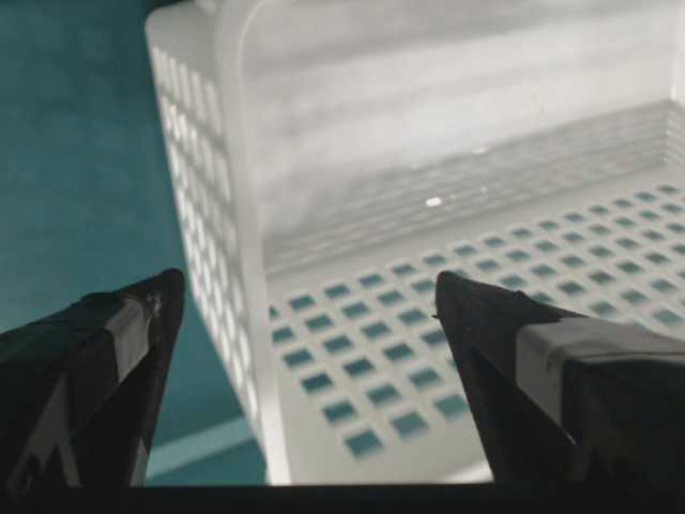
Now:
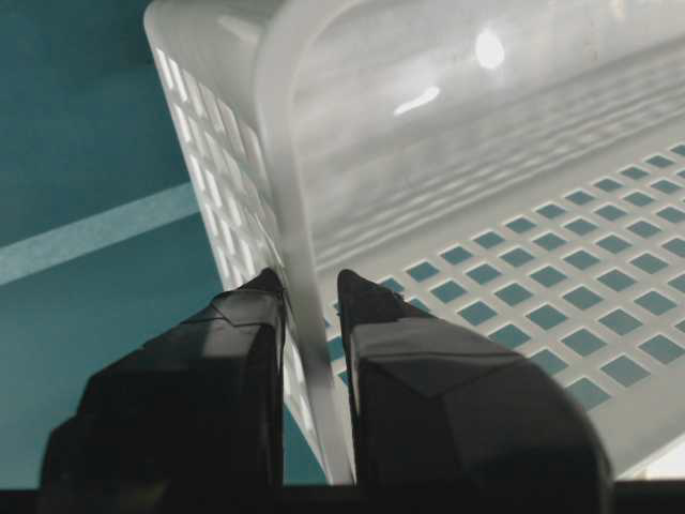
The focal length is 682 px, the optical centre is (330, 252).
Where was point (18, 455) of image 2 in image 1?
out of view
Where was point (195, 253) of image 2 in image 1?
[245, 466]
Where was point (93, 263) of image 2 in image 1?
[168, 475]
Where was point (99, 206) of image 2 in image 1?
[179, 433]
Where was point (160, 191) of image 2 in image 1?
[225, 421]
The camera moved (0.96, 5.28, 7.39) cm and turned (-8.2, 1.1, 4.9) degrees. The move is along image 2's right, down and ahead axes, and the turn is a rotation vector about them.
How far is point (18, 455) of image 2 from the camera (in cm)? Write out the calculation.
Same point in image 1: out of view, so can't triangulate
Estimated depth ≈ 22.9 cm
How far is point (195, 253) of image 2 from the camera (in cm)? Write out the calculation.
Same point in image 1: (245, 466)
Lens distortion: small
Without the rotation = (245, 466) rotated by (8.2, -1.1, -4.9) degrees = (249, 370)
Disparity in y = 370 - 253 = 117 px
Pixels from centre = 370 - 252 = 118 px
Depth = (focal length · move down - pixels from centre · move ahead) / disparity = (682 · 5.28 - 118 · 7.39) / 117 = (3600.96 - 872.02) / 117 = 2728.94 / 117 = 23.3 cm
